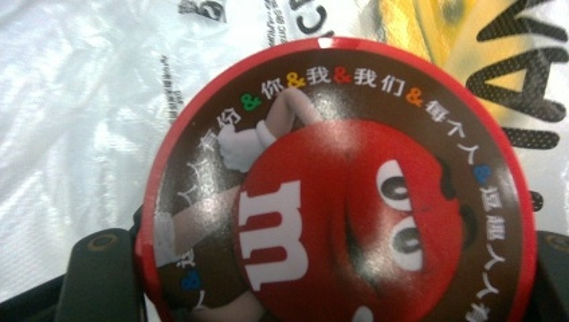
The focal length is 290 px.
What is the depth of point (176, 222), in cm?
6.1
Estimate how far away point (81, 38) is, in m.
0.11
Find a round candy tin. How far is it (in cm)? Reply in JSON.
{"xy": [338, 207], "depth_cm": 6.0}
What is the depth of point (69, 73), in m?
0.10
